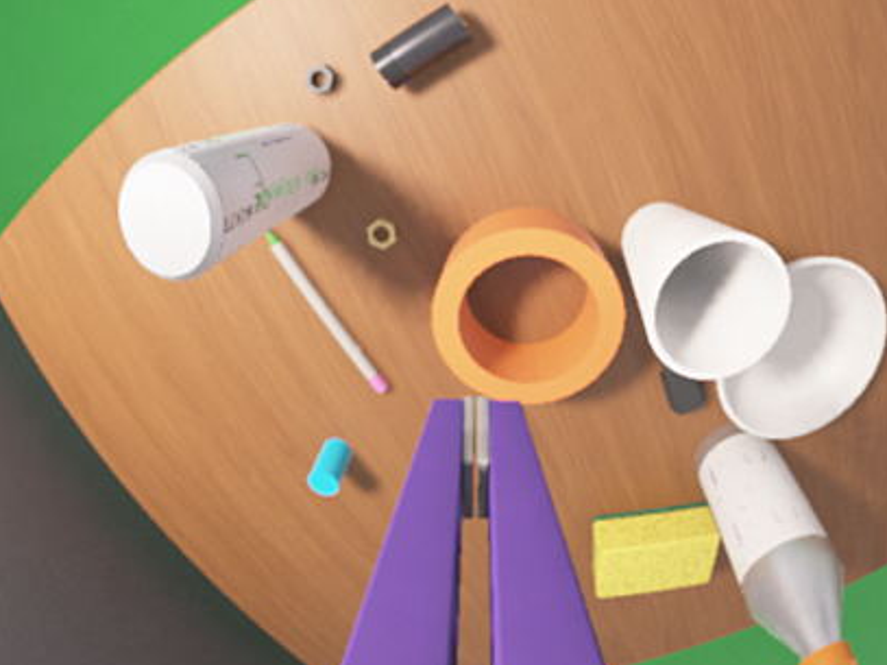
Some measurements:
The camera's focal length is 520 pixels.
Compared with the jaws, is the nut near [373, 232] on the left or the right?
Left.
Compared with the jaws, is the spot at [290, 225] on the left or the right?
Left.
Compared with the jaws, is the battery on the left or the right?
Left.
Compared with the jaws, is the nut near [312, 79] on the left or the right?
Left.
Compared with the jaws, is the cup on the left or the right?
Right.
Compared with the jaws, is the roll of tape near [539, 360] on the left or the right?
Right.
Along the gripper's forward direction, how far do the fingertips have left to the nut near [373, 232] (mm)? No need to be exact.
~210 mm.
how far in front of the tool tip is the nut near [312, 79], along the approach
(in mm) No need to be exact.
~211 mm.
